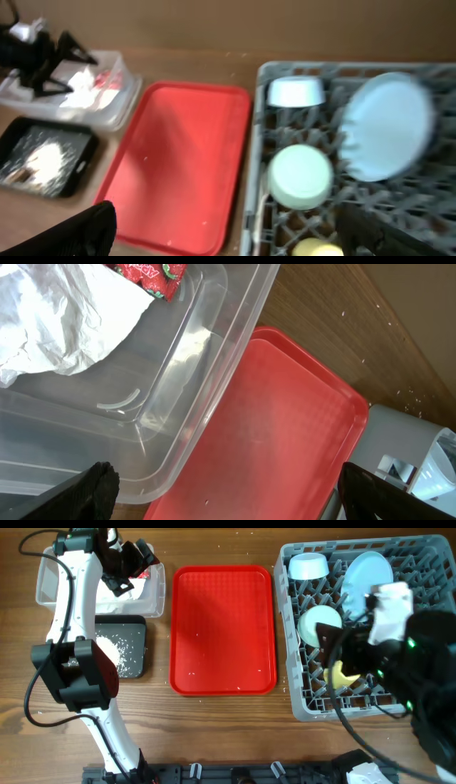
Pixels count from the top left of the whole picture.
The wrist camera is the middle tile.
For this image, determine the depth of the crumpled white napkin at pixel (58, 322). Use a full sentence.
The camera depth at the crumpled white napkin at pixel (58, 322) is 15.4 cm.
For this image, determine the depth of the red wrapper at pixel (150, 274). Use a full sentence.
The camera depth at the red wrapper at pixel (150, 274) is 18.2 cm.
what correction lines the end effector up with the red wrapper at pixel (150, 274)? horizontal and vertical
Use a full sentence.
To line the gripper up with the red wrapper at pixel (150, 274), it should move 6.1 cm left and 7.6 cm up.
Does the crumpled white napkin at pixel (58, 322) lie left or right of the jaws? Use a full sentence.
The lateral correction needed for the crumpled white napkin at pixel (58, 322) is to the left.
